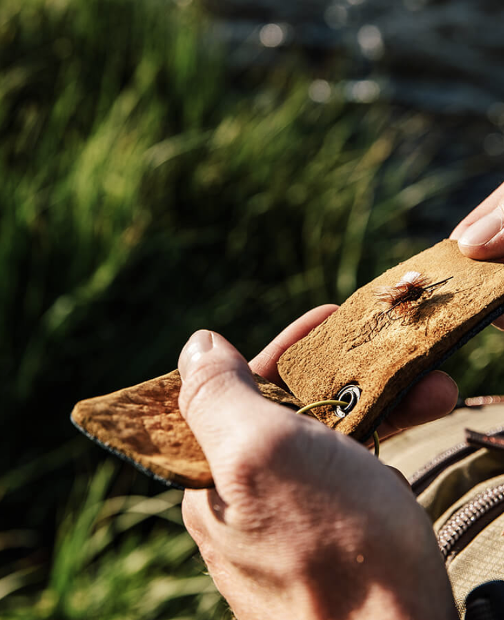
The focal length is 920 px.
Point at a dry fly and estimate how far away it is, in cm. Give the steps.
Position in the image: (406, 293)
Edge pixels: (378, 315), (452, 275)
Apparent size = √((452 − 378)² + (315 − 275)²) = 84 px
True size ≈ 3.1 cm
Distance from the camera = focal length × true size / apparent size = 920 × 3.1 / 84 = 34.0 cm
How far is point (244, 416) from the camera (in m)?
0.272
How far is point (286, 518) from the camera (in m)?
0.273
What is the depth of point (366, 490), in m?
0.272
